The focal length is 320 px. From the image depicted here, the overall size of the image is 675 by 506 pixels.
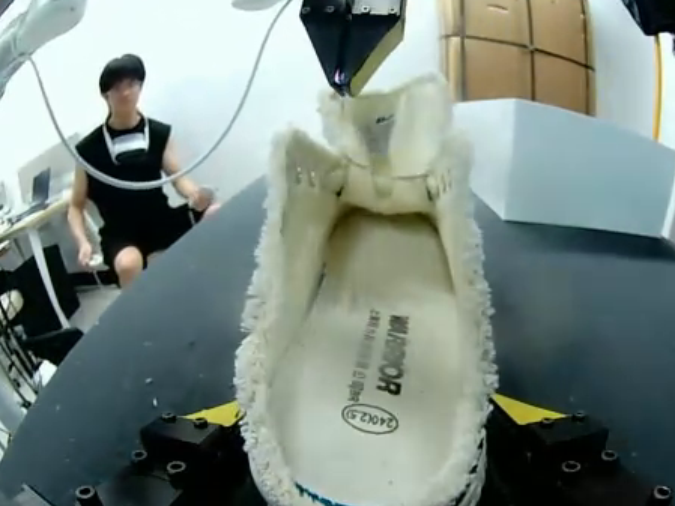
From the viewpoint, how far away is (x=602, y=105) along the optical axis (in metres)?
1.08

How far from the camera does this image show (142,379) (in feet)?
0.46

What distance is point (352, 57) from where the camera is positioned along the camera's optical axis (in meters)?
0.12

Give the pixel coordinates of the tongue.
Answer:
(376,119)

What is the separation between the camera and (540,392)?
114mm

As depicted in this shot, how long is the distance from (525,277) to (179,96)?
182.7 centimetres

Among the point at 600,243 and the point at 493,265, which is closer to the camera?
the point at 493,265

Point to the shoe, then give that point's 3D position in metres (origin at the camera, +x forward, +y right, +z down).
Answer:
(369, 368), at (0.108, 0.011, 0.041)

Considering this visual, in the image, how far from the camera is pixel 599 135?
0.862 ft

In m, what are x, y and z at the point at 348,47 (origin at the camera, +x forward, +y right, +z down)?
(0.118, 0.002, -0.090)

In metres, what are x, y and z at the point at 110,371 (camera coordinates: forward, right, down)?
(0.144, -0.138, 0.064)

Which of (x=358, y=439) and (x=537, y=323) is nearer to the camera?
(x=358, y=439)

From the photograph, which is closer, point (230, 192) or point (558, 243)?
point (558, 243)

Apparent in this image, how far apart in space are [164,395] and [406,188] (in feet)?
0.56

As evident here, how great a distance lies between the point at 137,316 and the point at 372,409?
0.19 metres

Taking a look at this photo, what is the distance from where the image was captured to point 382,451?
7.4 cm

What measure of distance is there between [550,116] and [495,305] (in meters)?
0.24

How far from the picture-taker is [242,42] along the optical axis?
130.7cm

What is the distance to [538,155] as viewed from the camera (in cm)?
29.1
